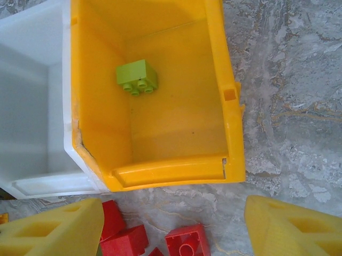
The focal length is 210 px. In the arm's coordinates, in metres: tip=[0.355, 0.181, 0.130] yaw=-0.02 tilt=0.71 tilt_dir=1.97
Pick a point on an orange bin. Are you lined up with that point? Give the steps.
Orange bin: pixel (231, 122)
Where the gripper would land if it went straight down: (213, 186)
Gap right in the picture ≈ 0.025 m
Gap up in the picture ≈ 0.044 m
Picture right, in the arm's axes = (cos(yaw), sin(yaw)) = (cos(-0.02), sin(-0.02)) = (1.000, -0.020)
Picture up, in the arm's axes = (-sin(yaw), cos(yaw)) = (0.020, 1.000)
Move = gap right × picture right + gap up × picture up = 0.025 × (1.000, -0.020) + 0.044 × (0.020, 1.000) = (0.026, 0.043) m
Goal = tip + move = (0.355, 0.181) + (0.026, 0.043) = (0.381, 0.224) m
Length of the move = √(0.026² + 0.043²) = 0.050 m
Lined up (within 0.02 m)? 0.050 ≥ 0.02, so no
